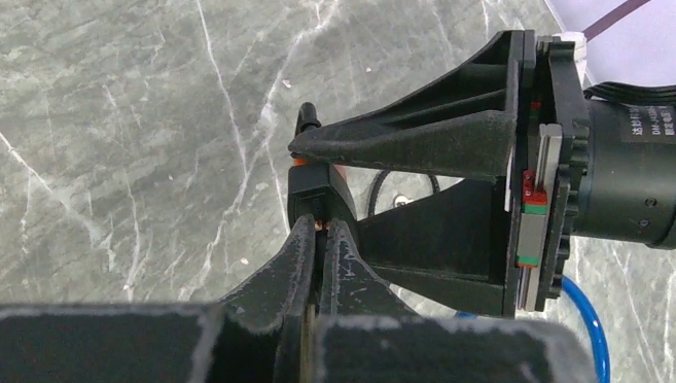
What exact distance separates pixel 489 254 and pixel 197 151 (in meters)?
0.21

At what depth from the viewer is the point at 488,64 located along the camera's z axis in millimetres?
193

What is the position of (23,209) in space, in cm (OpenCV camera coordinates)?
(-18.7, 1.1, 26.5)

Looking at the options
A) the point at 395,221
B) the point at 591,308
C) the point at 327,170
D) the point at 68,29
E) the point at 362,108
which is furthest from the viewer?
the point at 591,308

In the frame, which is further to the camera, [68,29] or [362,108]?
[362,108]

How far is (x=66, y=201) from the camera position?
27.5 centimetres

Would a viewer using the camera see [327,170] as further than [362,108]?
No

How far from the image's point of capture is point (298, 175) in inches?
6.34

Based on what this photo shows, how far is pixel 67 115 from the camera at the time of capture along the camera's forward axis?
0.931 feet

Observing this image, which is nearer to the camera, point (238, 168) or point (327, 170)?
point (327, 170)

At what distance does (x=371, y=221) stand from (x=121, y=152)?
0.18 m

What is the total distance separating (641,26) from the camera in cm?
47.8

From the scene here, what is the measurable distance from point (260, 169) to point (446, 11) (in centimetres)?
25.3

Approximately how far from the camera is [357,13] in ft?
1.28

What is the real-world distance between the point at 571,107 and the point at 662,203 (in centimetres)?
4.7

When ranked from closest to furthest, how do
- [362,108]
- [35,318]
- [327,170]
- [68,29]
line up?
[35,318]
[327,170]
[68,29]
[362,108]

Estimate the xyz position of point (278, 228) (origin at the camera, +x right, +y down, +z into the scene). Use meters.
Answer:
(-0.043, 0.026, 0.324)

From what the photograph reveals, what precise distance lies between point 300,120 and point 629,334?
431 mm

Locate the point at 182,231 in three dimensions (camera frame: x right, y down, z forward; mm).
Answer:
(-103, 26, 298)

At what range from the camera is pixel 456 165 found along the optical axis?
0.14m

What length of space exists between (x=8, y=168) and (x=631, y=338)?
54.7cm

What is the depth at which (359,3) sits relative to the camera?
39.2 cm

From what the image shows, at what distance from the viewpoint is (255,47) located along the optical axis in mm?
344
